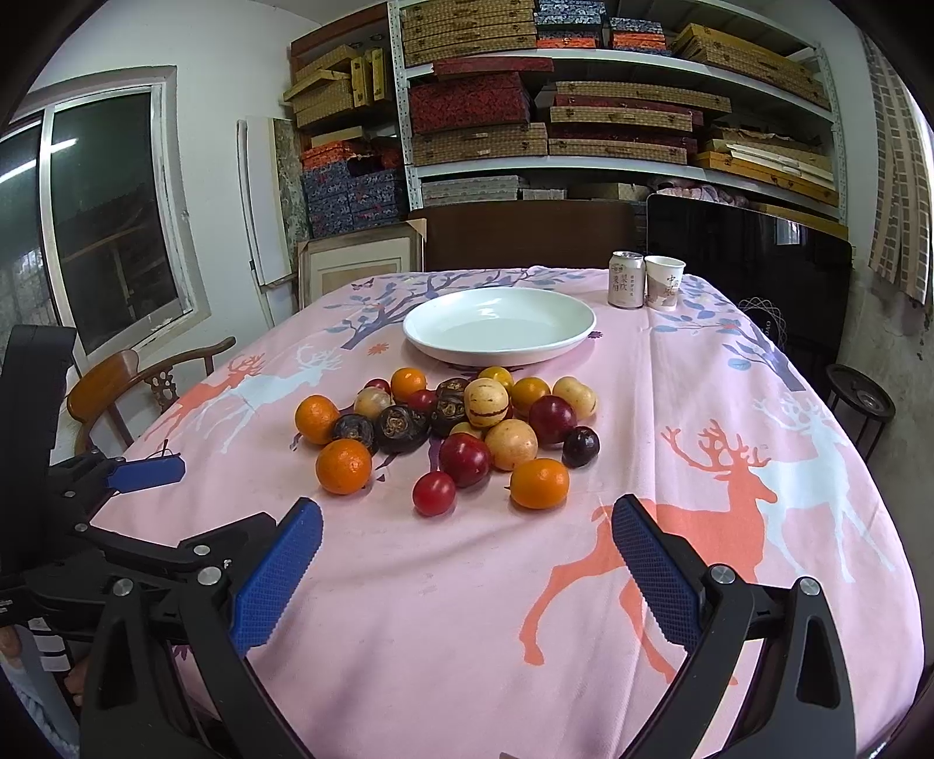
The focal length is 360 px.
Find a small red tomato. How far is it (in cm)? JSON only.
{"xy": [432, 494], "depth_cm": 23.6}
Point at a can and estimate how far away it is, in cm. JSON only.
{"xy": [627, 267], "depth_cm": 52.0}
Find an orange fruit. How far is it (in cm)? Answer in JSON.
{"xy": [345, 462], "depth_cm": 25.5}
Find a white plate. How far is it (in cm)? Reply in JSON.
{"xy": [488, 325], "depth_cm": 51.4}
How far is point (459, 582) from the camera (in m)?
0.194
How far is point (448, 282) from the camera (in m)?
0.736
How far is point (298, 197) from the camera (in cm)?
144.2
